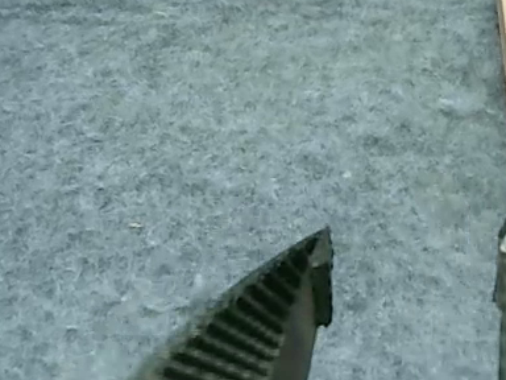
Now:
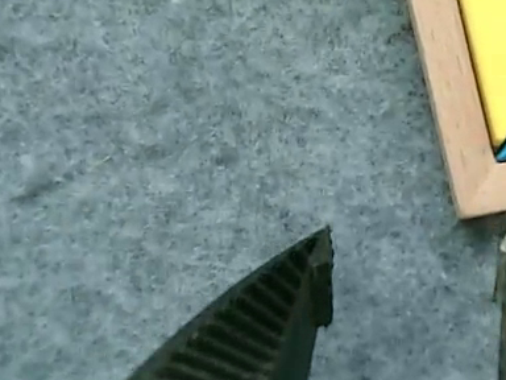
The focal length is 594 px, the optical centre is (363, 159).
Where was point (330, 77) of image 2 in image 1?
[451, 253]
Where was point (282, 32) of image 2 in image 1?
[418, 211]
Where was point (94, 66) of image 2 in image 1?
[263, 212]
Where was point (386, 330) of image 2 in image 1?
out of view
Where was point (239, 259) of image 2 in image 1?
out of view
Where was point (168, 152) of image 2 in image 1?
hidden
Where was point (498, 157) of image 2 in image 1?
out of view
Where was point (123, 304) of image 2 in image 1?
out of view
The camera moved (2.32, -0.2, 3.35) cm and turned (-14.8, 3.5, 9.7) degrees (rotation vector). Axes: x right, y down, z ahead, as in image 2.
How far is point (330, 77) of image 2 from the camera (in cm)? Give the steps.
Same point in image 1: (451, 253)
Lens distortion: small
Without the rotation = (451, 253) rotated by (14.8, -3.5, -9.7) degrees = (415, 86)
Shift in x = 415 - 330 = 85 px
Pixels from centre = 415 - 363 = 52 px
Depth = (focal length * move right - pixels from centre * move ahead) / shift = (594 * 2.32 - 52 * 3.35) / 85 = (1378.08 - 174.2) / 85 = 1203.88 / 85 = 14.2 cm
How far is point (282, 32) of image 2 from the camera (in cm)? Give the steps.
Same point in image 1: (418, 211)
Lens distortion: small
Without the rotation = (418, 211) rotated by (14.8, -3.5, -9.7) degrees = (377, 50)
Shift in x = 377 - 282 = 95 px
Pixels from centre = 377 - 363 = 14 px
Depth = (focal length * move right - pixels from centre * move ahead) / shift = (594 * 2.32 - 14 * 3.35) / 95 = (1378.08 - 46.9) / 95 = 1331.18 / 95 = 14.0 cm
